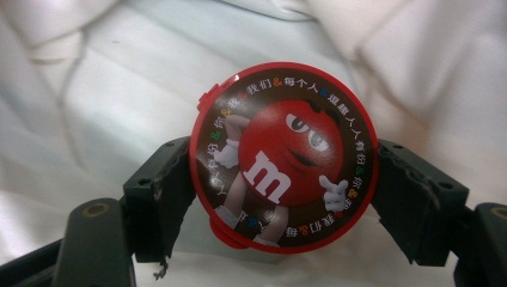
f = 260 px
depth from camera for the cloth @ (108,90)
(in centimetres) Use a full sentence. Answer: The depth of the cloth @ (108,90) is 15.7 cm.
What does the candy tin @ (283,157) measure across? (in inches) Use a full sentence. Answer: The width of the candy tin @ (283,157) is 2.5 in.
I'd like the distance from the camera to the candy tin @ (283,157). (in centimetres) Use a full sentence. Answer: The depth of the candy tin @ (283,157) is 8.8 cm.
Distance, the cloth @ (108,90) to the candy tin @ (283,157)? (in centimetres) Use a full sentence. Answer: The distance from the cloth @ (108,90) to the candy tin @ (283,157) is 12.6 cm.
